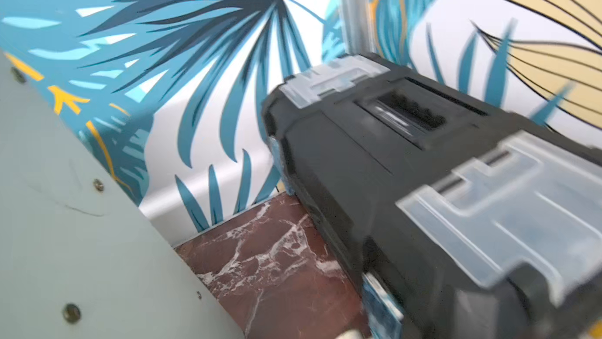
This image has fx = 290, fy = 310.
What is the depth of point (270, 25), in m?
0.429
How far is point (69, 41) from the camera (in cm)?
34.2
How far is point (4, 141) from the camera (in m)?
0.126
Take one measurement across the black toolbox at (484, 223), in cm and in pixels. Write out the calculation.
Real size ≈ 39.3 cm
Edge pixels: (344, 57), (578, 335)
Apparent size = √((578 - 344)² + (335 - 57)²) = 363 px
